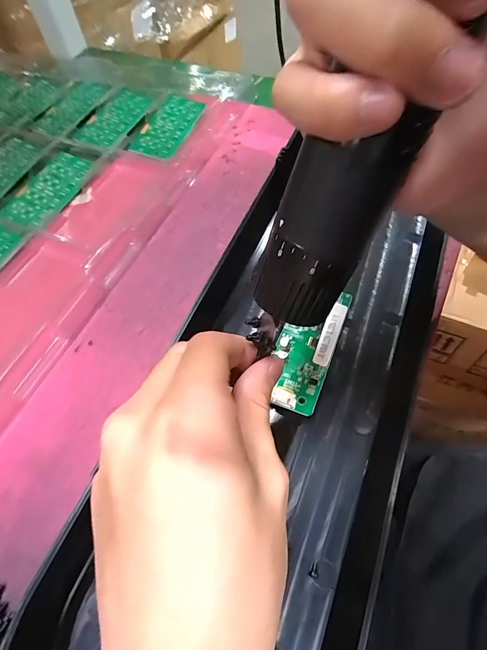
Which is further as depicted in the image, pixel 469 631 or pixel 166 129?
pixel 166 129

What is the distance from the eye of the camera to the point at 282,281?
13.2cm

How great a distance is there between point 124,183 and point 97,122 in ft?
0.354

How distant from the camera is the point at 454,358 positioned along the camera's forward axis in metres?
0.599

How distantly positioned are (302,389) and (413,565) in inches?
8.54

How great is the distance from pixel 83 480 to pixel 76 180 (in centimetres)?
28.2

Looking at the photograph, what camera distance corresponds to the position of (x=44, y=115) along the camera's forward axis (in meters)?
0.426

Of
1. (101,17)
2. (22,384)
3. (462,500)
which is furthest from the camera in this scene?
(101,17)

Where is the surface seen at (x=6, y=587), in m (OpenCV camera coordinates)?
(-0.126, 0.139, 0.194)

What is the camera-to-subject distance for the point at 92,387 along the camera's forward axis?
0.251 metres

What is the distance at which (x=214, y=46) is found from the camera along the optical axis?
141.8cm

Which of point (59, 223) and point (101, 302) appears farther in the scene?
point (59, 223)

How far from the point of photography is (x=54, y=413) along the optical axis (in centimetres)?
24.1

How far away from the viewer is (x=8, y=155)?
0.389 meters

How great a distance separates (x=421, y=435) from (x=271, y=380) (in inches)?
35.59

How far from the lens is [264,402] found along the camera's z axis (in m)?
0.156

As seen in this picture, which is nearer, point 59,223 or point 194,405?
point 194,405

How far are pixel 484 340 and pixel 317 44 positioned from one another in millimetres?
567

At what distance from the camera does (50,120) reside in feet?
1.384

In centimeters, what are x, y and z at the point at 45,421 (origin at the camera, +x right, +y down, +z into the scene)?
(-12.9, 6.3, 23.8)

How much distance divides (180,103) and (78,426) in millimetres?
353

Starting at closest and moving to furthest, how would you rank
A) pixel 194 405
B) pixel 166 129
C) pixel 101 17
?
1. pixel 194 405
2. pixel 166 129
3. pixel 101 17

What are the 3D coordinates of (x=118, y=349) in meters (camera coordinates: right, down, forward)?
(-0.090, 0.017, 0.264)
